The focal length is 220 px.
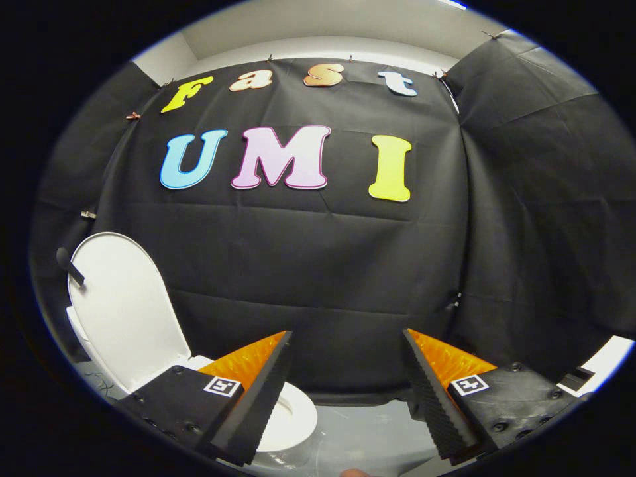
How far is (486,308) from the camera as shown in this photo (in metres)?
0.56

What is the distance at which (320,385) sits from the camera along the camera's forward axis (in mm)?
700

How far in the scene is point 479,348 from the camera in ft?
1.75

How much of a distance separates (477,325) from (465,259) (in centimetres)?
30.8

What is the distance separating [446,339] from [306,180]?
0.93 metres

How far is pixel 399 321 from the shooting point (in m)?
0.70

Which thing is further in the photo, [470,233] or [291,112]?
[291,112]

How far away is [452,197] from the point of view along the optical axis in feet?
2.35

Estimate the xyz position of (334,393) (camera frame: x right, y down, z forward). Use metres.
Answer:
(0.036, 0.746, 0.693)

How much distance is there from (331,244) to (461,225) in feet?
1.69

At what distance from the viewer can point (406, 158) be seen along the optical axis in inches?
29.93

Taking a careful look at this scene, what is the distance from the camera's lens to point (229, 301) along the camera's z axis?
2.423ft

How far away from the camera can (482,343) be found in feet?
1.74

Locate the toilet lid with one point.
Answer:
(119, 311)

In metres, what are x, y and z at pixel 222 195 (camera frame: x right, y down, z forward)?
(-0.371, -0.188, 0.770)

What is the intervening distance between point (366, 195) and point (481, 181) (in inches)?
18.58

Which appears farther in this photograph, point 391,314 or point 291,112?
point 291,112
